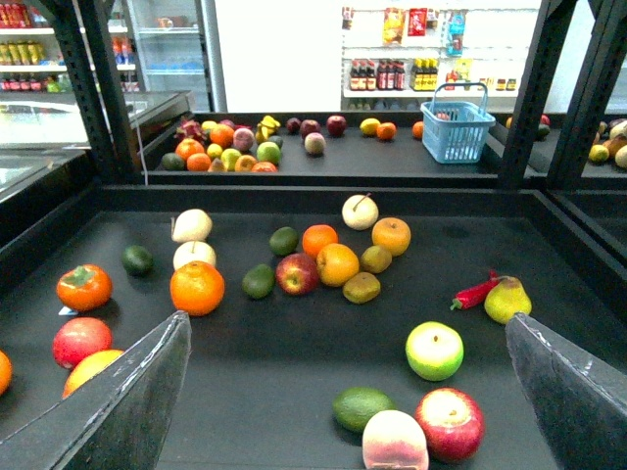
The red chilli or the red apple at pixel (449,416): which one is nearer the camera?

the red apple

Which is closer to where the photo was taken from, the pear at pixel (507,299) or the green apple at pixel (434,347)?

the green apple

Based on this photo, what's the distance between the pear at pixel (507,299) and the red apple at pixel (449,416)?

11.0 inches

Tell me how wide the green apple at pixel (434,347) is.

3.2 inches

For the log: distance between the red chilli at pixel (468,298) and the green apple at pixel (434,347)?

7.5 inches

